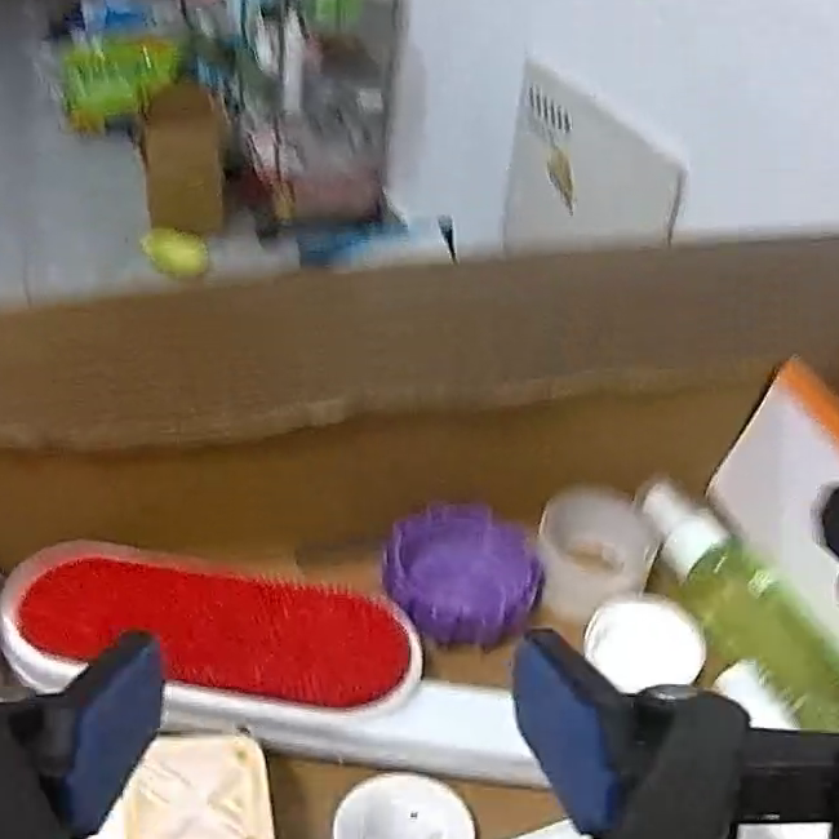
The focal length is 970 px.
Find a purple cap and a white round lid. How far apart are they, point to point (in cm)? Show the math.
Purple cap: at (457, 567), depth ≈ 32.3 cm
White round lid: at (399, 829), depth ≈ 25.4 cm
Difference across the image ≈ 6.9 cm
Depth difference = 32.3 - 25.4 = 6.9 cm
Total distance = √(difference across the image² + depth difference²) = √(6.9² + 6.9²) = 9.8 cm
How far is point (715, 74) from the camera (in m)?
1.047
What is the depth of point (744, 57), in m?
0.995
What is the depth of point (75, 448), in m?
0.296
